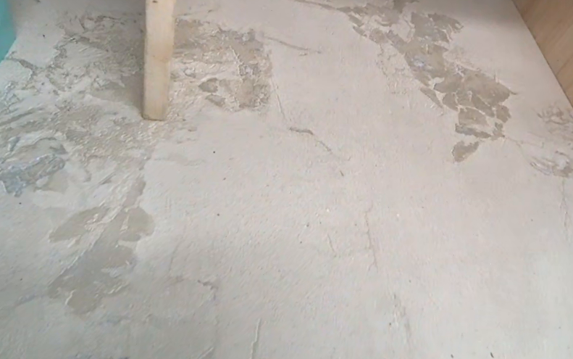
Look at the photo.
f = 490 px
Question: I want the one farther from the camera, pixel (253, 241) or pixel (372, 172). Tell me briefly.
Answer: Pixel (372, 172), I'd say.

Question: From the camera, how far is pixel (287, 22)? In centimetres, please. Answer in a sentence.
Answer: I'd estimate 39.9 centimeters.

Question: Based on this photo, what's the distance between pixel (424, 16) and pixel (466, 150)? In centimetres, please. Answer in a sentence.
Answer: It's about 15.2 centimeters.

